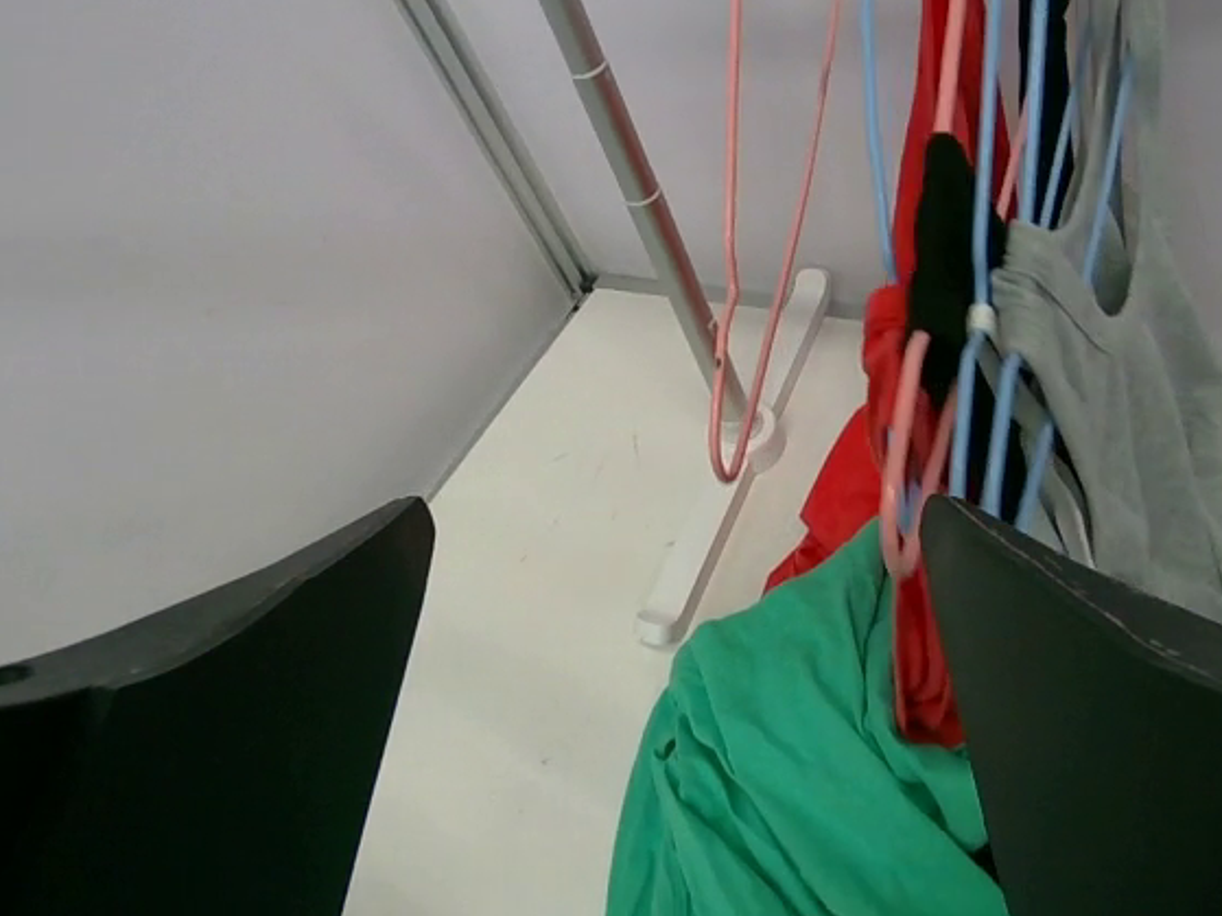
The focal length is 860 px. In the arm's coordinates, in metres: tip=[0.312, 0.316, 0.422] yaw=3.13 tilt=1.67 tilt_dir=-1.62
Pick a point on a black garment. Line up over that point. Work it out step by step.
Black garment: at (941, 239)
Where the gripper would land: below the image
Offset right in the image ~ 0.066 m
Offset up in the image ~ 0.119 m
Image right, in the arm's axes = (cos(yaw), sin(yaw)) = (cos(3.13), sin(3.13)) = (-1.000, 0.012)
Image up, in the arm's axes = (-sin(yaw), cos(yaw)) = (-0.012, -1.000)
Move = offset right * image right + offset up * image up = 0.066 * (-1.000, 0.012) + 0.119 * (-0.012, -1.000) = (-0.067, -0.118) m
Target = tip + move = (0.312, 0.316) + (-0.067, -0.118) = (0.245, 0.198) m
Distance to move = sqrt((-0.067)**2 + (-0.118)**2) = 0.136 m
Lined up already (within 0.02 m)? 0.136 >= 0.02, so no
